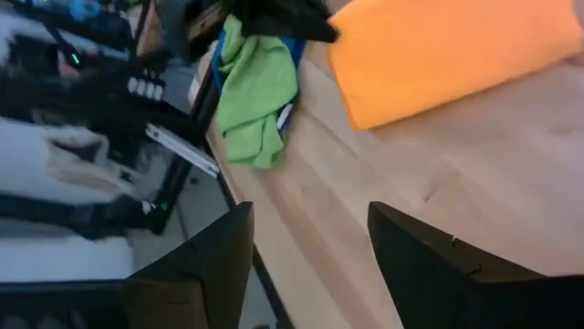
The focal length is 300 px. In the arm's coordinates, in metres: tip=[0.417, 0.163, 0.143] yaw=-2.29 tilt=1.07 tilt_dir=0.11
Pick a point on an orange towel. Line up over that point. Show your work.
Orange towel: pixel (422, 51)
Going straight down, the gripper lands at: (489, 229)
Offset right in the image ≈ -0.011 m
Offset up in the image ≈ 0.128 m
Image right, in the arm's axes = (cos(yaw), sin(yaw)) = (cos(-2.29), sin(-2.29)) = (-0.659, -0.752)
Image up, in the arm's axes = (-sin(yaw), cos(yaw)) = (0.752, -0.659)
Move = offset right × image right + offset up × image up = -0.011 × (-0.659, -0.752) + 0.128 × (0.752, -0.659) = (0.104, -0.076) m
New position = tip + move = (0.417, 0.163) + (0.104, -0.076) = (0.521, 0.087) m
Length of the move = √(0.104² + (-0.076)²) = 0.129 m
Lined up to begin with (within 0.02 m)? 0.129 ≥ 0.02, so no
